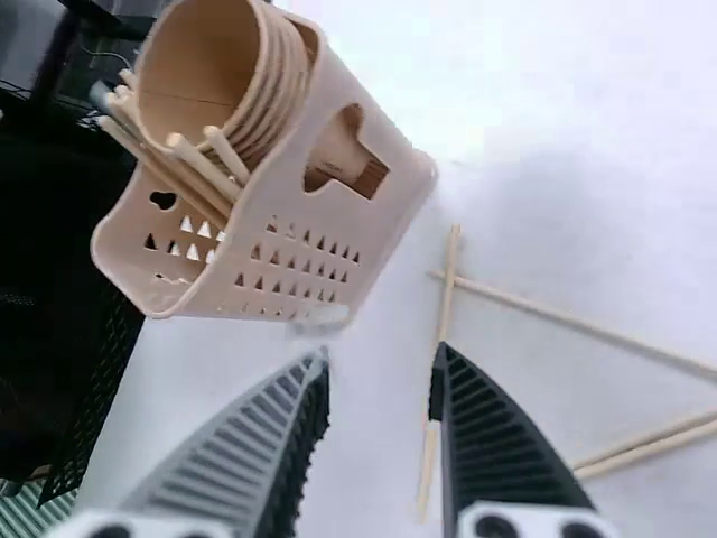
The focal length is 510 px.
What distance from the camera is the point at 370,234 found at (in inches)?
12.13

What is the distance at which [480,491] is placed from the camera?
0.082m

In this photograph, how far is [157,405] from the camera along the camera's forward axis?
416 mm

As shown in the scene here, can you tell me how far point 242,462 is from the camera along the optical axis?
0.089 meters

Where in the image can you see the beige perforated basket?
(270, 262)

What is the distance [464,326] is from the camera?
11.99 inches

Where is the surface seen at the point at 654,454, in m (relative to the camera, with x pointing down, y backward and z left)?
(0.098, -0.261, -0.158)

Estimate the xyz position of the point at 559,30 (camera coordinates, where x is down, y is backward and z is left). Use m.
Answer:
(-0.135, -0.299, -0.124)

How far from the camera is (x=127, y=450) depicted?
429 mm

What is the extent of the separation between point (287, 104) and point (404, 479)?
23.2cm

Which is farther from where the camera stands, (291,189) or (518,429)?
(291,189)

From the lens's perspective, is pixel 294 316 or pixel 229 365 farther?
pixel 229 365

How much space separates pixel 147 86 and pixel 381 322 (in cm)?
19.0

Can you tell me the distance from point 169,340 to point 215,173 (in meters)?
0.250

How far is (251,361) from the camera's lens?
372 millimetres

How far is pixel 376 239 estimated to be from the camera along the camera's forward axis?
31.6cm

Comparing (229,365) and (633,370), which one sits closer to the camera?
(633,370)

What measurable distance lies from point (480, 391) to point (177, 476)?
61mm
